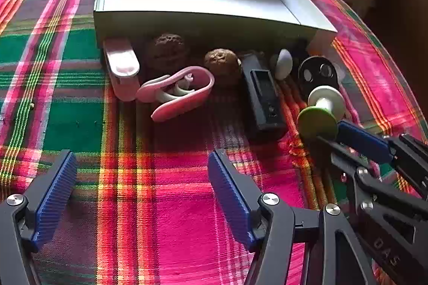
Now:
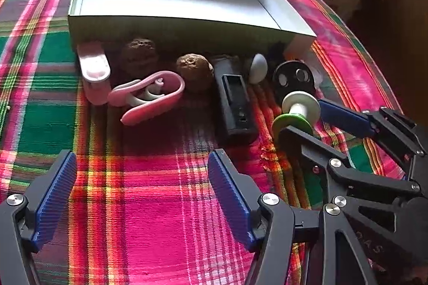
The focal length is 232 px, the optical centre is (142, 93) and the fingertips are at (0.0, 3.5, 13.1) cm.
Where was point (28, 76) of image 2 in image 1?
[52, 73]
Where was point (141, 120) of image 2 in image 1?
[171, 116]
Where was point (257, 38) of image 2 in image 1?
[280, 33]
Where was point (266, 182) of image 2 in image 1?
[294, 178]
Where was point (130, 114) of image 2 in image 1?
[160, 110]
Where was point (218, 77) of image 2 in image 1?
[246, 73]
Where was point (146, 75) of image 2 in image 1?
[176, 70]
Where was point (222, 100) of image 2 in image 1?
[252, 96]
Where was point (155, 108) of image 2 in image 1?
[185, 104]
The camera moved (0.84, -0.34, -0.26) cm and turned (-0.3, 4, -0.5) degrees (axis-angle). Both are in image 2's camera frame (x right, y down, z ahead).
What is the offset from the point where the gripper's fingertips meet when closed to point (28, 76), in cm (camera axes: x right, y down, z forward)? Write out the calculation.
Match in image 1: (52, 73)
Lens distortion: too large to triangulate
Depth by eye ≈ 16.3 cm
Right of the camera ≈ -8.8 cm
Down from the camera ≈ -1.3 cm
Offset = (right, down, depth) - fingertips = (-8.8, -1.3, 16.3) - (0.0, 3.5, 13.1) = (-8.8, -4.8, 3.2) cm
Would closing now pinch that exact spot? no
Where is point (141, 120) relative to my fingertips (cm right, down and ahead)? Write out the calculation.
Match in image 1: (171, 116)
Lens distortion: too large to triangulate
Depth by eye ≈ 14.0 cm
Right of the camera = (x - centre x) × depth / focal length = (141 - 142) × 14.0 / 232 = -0.1 cm
Down from the camera = (y - centre y) × depth / focal length = (120 - 93) × 14.0 / 232 = 1.6 cm
Offset = (right, down, depth) - fingertips = (-0.1, 1.6, 14.0) - (0.0, 3.5, 13.1) = (-0.1, -1.9, 0.9) cm
Would closing now pinch that exact spot? maybe
